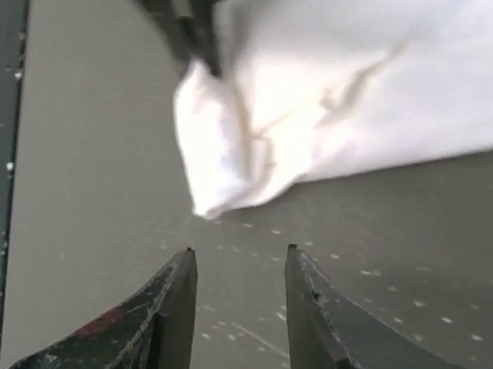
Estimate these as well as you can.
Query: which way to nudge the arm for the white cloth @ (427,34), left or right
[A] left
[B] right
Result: B
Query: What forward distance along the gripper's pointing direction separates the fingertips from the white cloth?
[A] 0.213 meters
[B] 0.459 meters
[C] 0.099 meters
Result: C
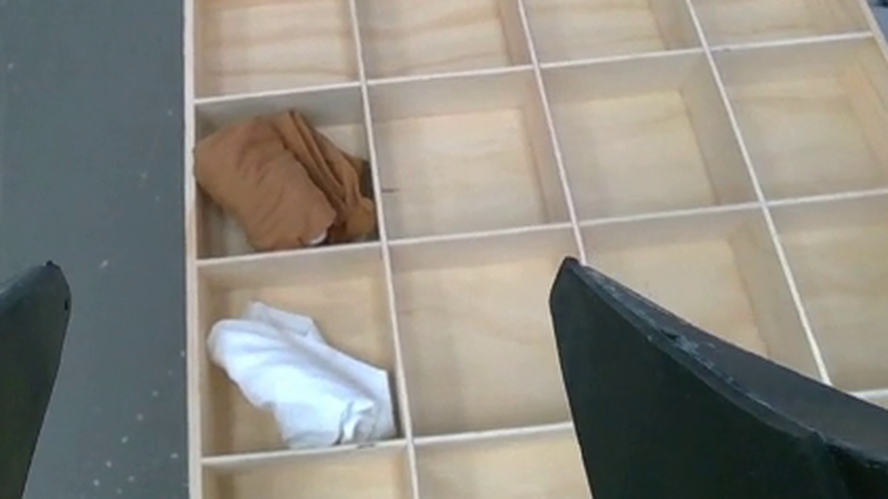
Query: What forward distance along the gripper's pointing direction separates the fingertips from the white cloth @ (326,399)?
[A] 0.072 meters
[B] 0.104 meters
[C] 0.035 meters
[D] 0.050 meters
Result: B
